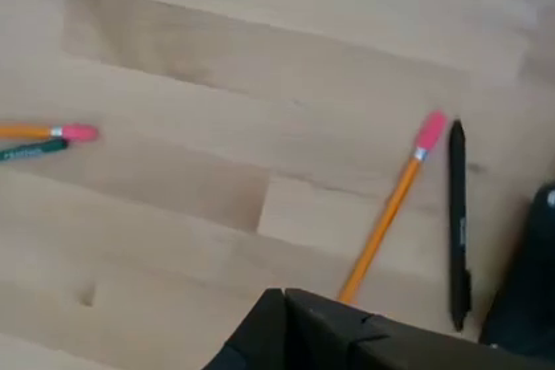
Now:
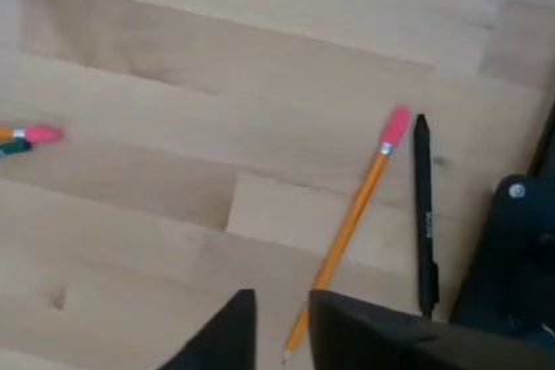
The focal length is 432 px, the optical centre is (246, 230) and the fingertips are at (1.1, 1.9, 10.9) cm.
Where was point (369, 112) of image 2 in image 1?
[404, 116]
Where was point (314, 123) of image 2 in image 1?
[348, 127]
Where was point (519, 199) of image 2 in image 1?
out of view
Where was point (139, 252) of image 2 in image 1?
[168, 252]
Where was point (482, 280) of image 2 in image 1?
[520, 289]
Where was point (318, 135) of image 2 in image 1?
[352, 139]
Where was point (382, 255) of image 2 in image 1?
[414, 260]
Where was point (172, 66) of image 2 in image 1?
[209, 69]
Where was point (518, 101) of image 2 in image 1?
out of view
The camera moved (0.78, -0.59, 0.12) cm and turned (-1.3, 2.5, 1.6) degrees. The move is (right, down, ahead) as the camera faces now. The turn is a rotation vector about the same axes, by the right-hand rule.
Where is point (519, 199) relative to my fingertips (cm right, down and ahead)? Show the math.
In image 1: out of view, so can't triangulate
Depth by eye ≈ 26.1 cm
Right of the camera ≈ 16.7 cm
Down from the camera ≈ -1.9 cm
Offset = (right, down, depth) - fingertips = (16.7, -1.9, 26.1) - (1.1, 1.9, 10.9) = (15.6, -3.8, 15.2) cm
Between the fingers? no
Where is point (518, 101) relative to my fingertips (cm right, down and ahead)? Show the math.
In image 1: out of view, so can't triangulate
Depth by eye ≈ 26.7 cm
Right of the camera ≈ 17.1 cm
Down from the camera ≈ -8.1 cm
Offset = (right, down, depth) - fingertips = (17.1, -8.1, 26.7) - (1.1, 1.9, 10.9) = (16.0, -10.0, 15.8) cm
Between the fingers? no
